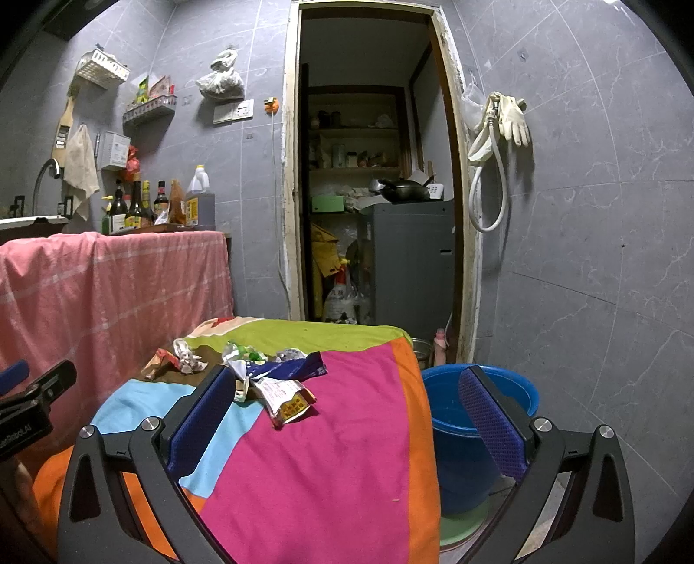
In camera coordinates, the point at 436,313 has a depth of 140.9 cm.
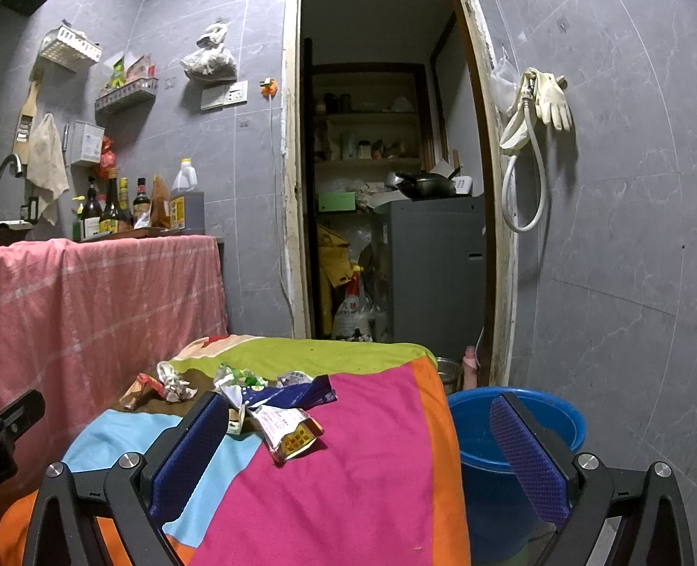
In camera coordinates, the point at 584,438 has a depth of 30.9 cm.
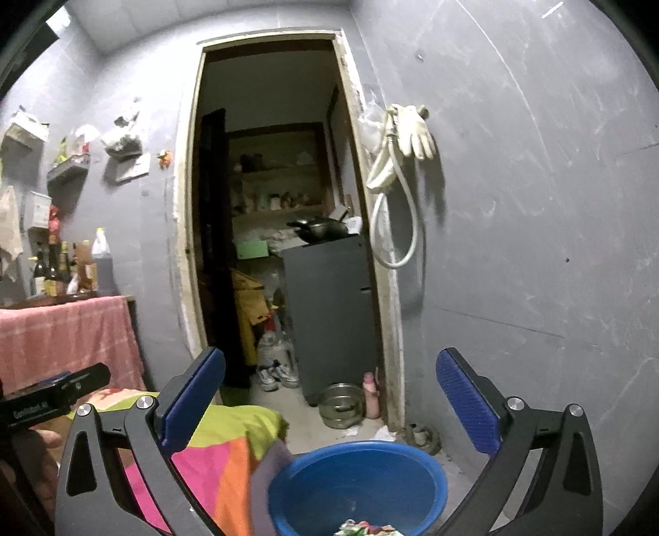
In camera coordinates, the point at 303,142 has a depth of 212.6 cm.
